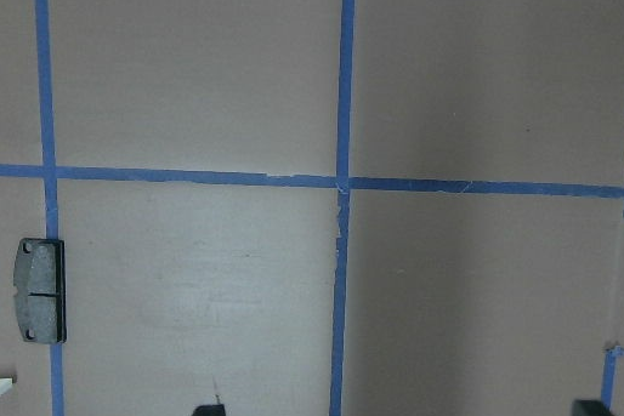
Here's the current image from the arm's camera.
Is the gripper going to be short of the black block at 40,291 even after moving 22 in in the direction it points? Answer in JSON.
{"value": false}

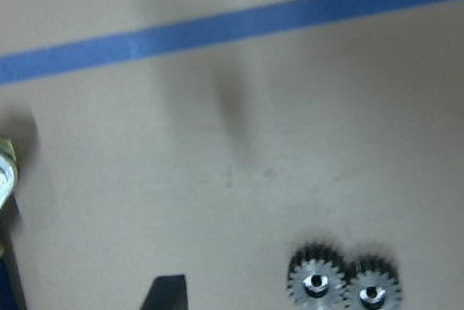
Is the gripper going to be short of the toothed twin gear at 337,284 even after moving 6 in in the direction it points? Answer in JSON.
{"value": false}

